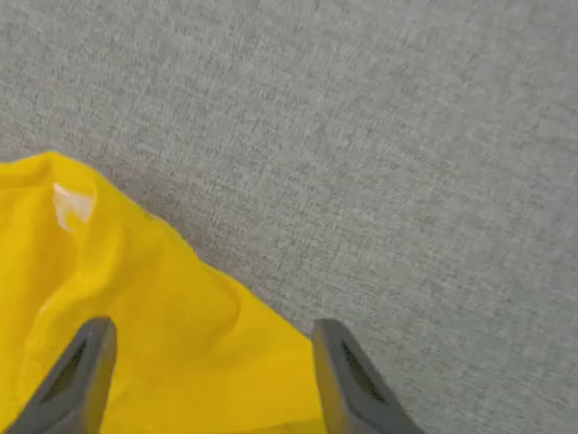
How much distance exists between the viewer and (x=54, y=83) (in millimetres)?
142

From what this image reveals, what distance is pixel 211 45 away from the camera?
150mm

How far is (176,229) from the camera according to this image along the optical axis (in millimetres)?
138

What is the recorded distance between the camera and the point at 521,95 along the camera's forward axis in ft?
0.525

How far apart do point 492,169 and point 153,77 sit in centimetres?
9.9

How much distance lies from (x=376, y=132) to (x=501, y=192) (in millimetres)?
39

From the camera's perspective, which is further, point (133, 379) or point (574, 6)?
point (574, 6)

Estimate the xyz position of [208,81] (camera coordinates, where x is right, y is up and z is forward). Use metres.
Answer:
(-0.023, 0.038, 0.148)

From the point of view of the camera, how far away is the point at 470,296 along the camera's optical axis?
0.479 ft

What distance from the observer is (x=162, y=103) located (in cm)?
14.5

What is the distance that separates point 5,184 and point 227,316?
71mm

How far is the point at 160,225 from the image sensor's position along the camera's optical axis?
0.125 metres

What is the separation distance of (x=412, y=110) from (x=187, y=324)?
0.287ft

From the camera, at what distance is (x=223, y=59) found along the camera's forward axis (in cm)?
14.9

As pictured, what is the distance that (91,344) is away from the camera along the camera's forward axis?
87 mm

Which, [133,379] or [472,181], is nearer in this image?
[133,379]

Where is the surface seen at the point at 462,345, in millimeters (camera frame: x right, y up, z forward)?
(46, -35, 144)

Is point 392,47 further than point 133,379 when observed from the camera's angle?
Yes

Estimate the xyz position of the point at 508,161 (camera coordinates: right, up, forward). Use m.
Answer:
(0.061, 0.015, 0.155)

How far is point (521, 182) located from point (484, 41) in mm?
43
